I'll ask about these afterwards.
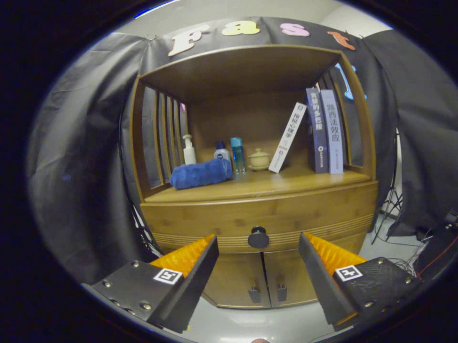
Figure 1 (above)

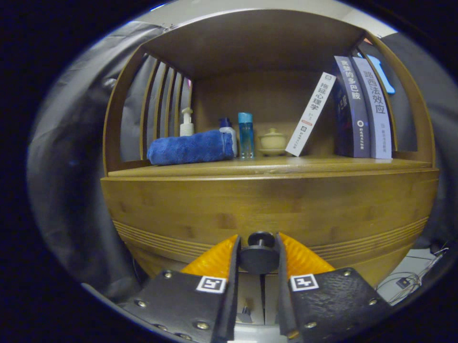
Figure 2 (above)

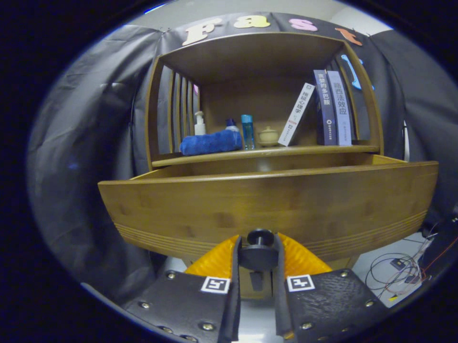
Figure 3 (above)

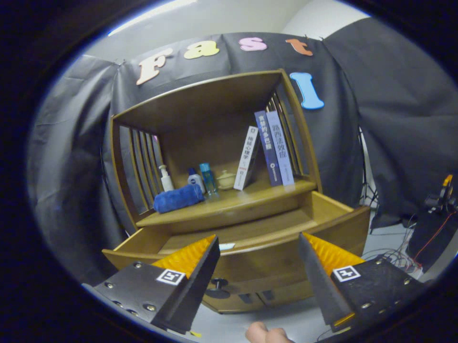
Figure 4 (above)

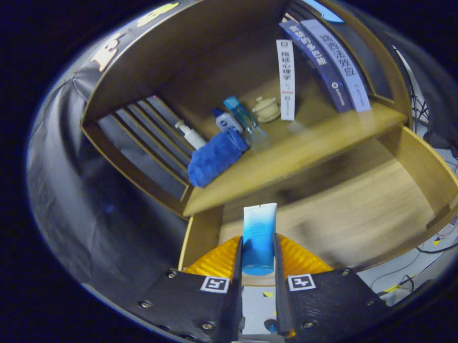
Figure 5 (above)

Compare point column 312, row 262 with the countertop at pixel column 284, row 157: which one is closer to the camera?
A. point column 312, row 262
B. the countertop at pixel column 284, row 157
A
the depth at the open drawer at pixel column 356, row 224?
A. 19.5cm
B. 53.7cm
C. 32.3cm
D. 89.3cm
A
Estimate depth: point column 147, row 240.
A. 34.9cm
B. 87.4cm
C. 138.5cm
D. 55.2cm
D
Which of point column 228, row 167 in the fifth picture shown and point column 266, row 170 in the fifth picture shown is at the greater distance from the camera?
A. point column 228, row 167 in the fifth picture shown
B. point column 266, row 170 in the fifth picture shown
A
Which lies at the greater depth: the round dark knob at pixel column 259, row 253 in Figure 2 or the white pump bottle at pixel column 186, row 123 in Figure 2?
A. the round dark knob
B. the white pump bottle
B
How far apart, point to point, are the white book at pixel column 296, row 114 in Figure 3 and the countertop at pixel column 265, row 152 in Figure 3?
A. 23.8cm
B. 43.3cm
A
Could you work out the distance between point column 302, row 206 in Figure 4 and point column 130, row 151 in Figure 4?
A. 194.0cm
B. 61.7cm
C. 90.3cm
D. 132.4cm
B
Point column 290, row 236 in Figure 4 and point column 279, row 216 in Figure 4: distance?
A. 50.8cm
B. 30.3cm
B
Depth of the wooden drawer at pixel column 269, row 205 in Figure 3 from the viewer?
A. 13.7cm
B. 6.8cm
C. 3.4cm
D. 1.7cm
A
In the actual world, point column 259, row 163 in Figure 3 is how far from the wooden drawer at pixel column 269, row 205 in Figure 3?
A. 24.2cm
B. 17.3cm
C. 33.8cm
A
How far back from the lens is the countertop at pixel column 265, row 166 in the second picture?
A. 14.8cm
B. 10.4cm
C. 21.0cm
A
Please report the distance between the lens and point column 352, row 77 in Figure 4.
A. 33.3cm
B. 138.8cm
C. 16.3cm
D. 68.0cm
D
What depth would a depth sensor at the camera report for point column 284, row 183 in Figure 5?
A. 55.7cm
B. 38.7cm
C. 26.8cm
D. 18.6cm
B
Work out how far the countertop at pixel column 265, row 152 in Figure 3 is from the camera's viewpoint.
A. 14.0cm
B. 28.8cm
B
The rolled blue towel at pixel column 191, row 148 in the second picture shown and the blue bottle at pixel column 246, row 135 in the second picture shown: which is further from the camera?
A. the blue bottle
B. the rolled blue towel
A
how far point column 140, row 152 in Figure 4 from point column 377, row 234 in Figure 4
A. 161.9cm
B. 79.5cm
A
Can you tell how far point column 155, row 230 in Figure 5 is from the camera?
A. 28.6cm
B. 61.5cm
B
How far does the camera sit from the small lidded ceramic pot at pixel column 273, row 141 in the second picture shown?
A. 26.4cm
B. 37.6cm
B
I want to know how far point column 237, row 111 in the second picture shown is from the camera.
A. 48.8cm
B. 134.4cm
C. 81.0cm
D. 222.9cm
A
